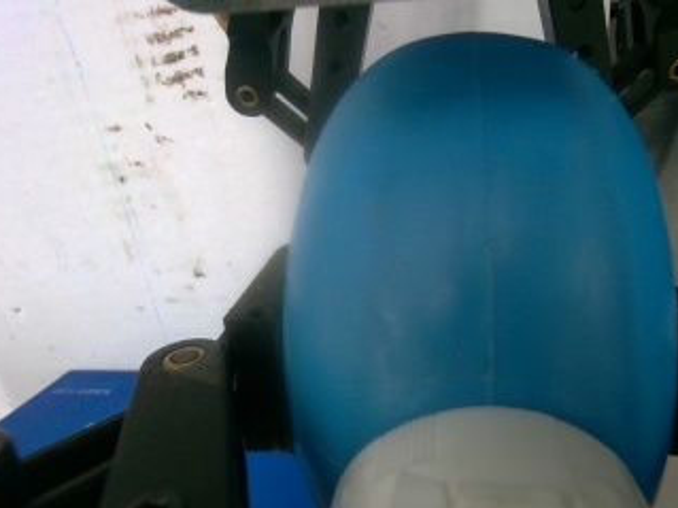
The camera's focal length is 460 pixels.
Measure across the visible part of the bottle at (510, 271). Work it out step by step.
Actual size ≈ 6.1 cm
Endpoints: (287, 271), (670, 271)
Size in the image = 670 − 287 = 383 px
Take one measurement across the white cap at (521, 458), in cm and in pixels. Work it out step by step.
Actual size ≈ 3.4 cm
Endpoints: (356, 458), (617, 458)
Size in the image = 617 − 356 = 261 px
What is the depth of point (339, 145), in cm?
7.7
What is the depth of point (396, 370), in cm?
6.6
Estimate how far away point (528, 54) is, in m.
0.077
